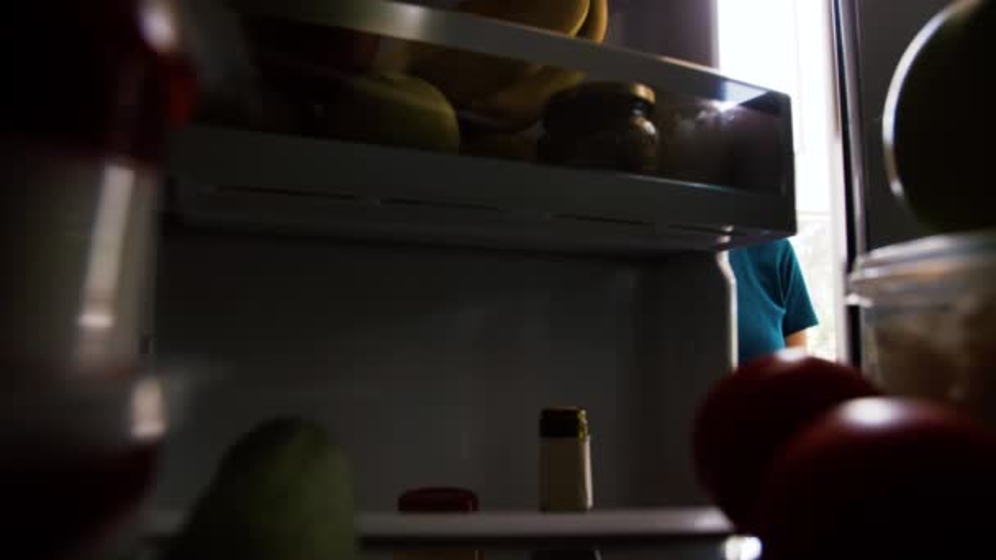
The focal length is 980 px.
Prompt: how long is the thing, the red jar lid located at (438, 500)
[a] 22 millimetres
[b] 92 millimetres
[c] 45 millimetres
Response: c

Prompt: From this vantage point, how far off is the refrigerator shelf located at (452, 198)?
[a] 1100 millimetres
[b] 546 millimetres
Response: b

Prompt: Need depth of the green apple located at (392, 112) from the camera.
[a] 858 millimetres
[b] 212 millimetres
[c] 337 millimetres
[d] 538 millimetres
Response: d

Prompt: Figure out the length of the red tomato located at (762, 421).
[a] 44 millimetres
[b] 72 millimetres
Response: b

